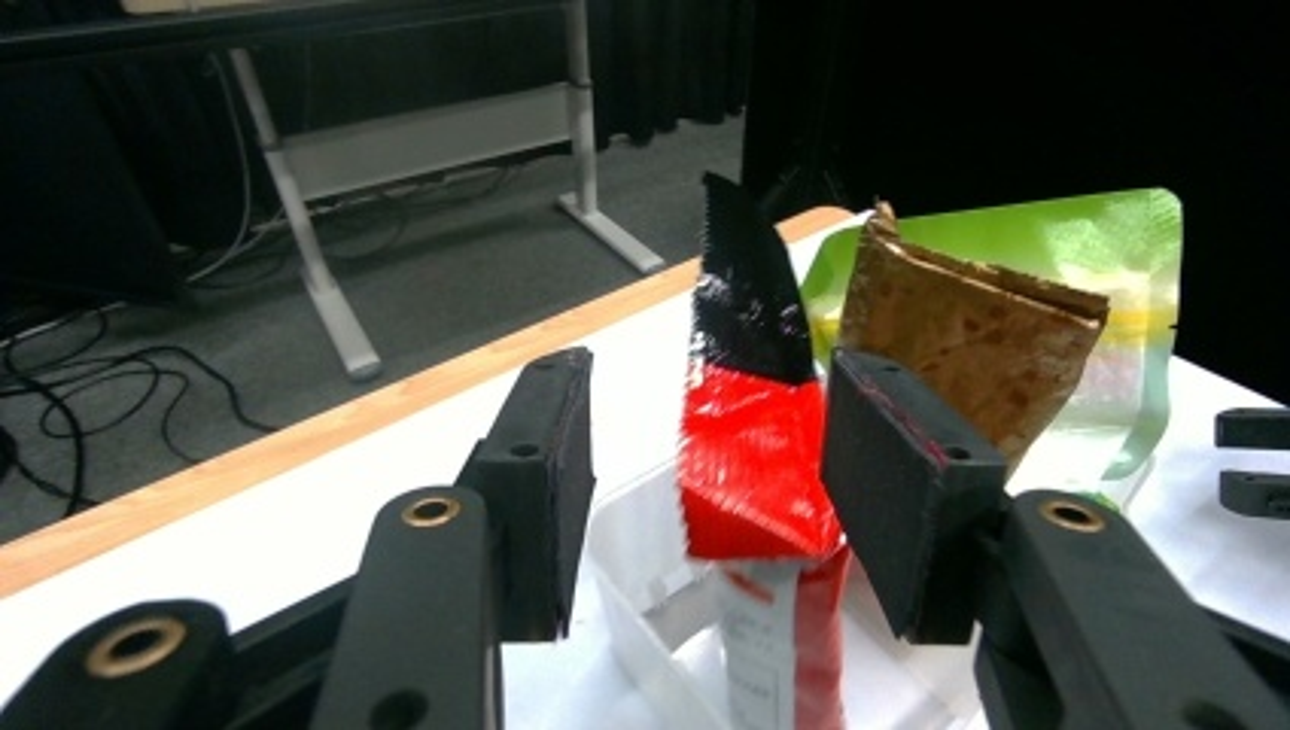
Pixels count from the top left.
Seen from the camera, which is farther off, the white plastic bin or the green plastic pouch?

white plastic bin

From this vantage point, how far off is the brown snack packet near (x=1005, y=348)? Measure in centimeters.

22.0

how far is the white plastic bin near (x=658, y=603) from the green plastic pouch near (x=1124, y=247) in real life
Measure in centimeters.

25.4

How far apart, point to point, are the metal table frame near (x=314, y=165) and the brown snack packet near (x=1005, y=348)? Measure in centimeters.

165.3

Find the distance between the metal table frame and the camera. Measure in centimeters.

153.2

